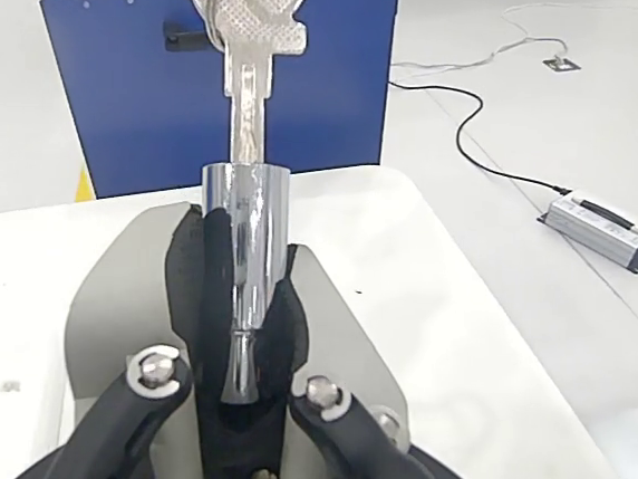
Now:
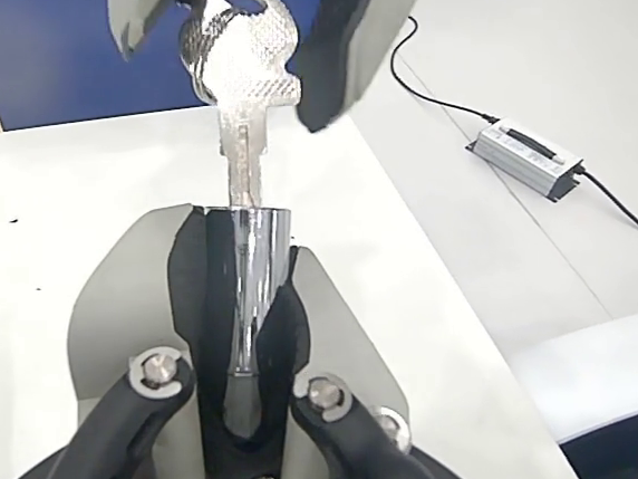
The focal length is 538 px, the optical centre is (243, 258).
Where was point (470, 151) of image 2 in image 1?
[541, 223]
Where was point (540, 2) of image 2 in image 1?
[609, 76]
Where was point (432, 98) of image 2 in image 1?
[500, 172]
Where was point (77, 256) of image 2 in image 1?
hidden
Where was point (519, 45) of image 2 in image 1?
[589, 118]
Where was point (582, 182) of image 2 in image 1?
out of view
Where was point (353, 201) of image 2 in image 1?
[418, 260]
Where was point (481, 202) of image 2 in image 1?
[555, 273]
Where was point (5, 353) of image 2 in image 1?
hidden
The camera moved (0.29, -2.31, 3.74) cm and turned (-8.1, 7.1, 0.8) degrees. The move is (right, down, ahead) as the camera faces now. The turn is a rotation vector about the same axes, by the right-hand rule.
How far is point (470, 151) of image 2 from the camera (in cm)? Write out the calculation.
In image 1: (541, 223)
Lens distortion: small
Corrected for the turn = (541, 223) rotated by (8.1, -7.1, -0.8) degrees = (463, 146)
Shift in x = 463 - 470 = -7 px, too small to triangulate
Estimated depth ≈ 154.4 cm
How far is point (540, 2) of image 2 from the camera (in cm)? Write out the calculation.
In image 1: (609, 76)
Lens distortion: too large to triangulate
Estimated depth ≈ 221.9 cm
